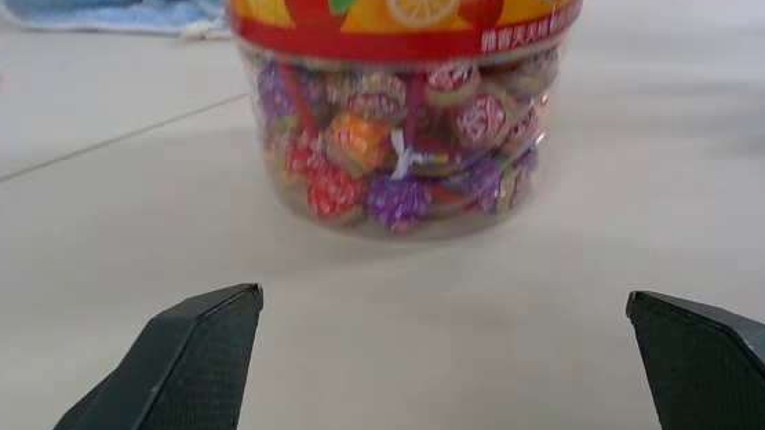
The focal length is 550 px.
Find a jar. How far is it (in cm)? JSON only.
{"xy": [401, 62], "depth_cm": 17.3}
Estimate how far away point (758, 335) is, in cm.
7.2
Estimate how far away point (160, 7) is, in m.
0.464
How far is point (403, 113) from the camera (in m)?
0.185
